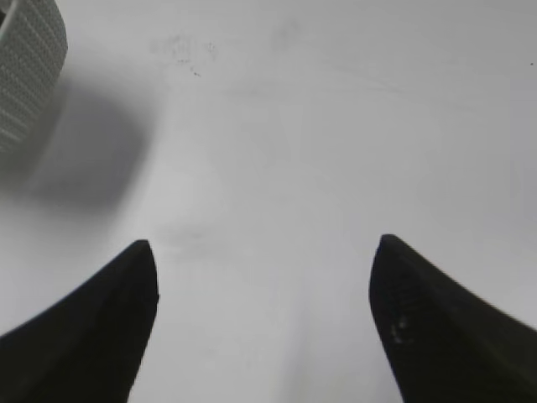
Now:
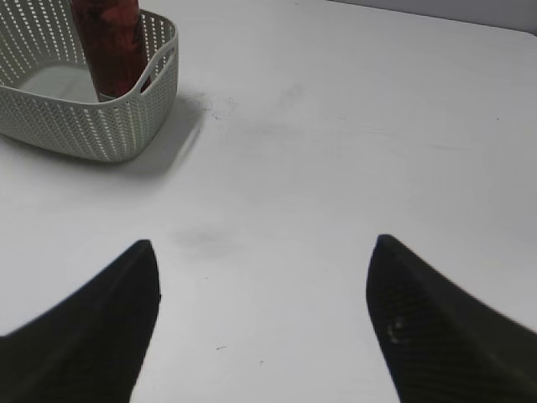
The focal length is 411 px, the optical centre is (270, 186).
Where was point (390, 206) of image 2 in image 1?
[384, 191]
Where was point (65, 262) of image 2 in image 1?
[51, 265]
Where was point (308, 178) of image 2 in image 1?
[298, 157]
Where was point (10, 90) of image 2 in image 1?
out of view
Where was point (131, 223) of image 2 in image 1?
[112, 219]
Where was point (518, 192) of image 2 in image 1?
[526, 169]
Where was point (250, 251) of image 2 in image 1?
[235, 249]
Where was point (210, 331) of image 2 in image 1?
[198, 335]
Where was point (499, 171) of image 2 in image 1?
[511, 142]
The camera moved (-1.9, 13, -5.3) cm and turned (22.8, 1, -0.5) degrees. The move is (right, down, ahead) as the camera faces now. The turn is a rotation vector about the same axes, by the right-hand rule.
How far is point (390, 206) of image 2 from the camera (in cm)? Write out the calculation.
In image 1: (384, 191)
Lens distortion: small
With the camera's turn undone = (384, 191) rotated by (-22.8, -1, 0.5) degrees = (385, 365)
Parallax in y = 365 − 206 = 159 px
Pixels from centre = 365 − 186 = 179 px
Depth = (focal length × move down − pixels from centre × move ahead) ÷ parallax = (411 × 13 − 179 × (-5.3)) ÷ 159 = (5343 − (-948.7)) ÷ 159 = 6291.7 ÷ 159 = 39.6 cm
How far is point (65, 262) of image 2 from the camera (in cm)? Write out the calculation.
In image 1: (51, 265)
Lens distortion: small
With the camera's turn undone = (51, 265) rotated by (-22.8, -1, 0.5) degrees = (-1, 459)
Parallax in y = 459 − 262 = 197 px
Pixels from centre = 459 − 186 = 273 px
Depth = (focal length × move down − pixels from centre × move ahead) ÷ parallax = (411 × 13 − 273 × (-5.3)) ÷ 197 = (5343 − (-1446.9)) ÷ 197 = 6789.9 ÷ 197 = 34.5 cm
